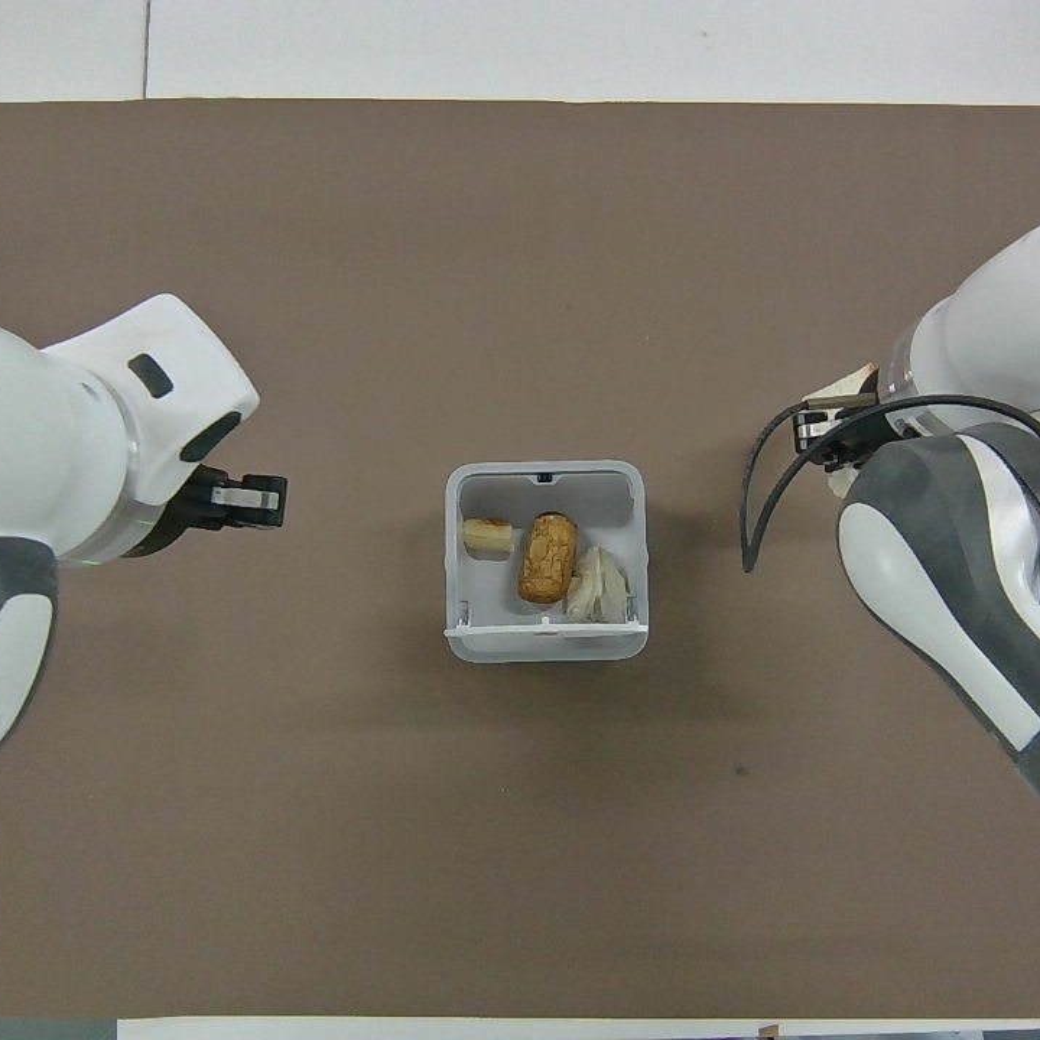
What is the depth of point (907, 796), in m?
0.835
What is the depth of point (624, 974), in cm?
81.3
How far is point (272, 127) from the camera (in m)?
0.893
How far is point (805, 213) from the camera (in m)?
0.886
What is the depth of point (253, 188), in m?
0.888
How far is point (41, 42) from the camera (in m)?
0.913
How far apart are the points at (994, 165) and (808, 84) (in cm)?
18.2
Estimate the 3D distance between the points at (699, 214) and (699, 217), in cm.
0.3
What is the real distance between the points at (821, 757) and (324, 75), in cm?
75.2
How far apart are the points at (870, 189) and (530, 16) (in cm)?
35.0
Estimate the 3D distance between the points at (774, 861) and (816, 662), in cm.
16.9
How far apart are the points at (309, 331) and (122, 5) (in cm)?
35.9
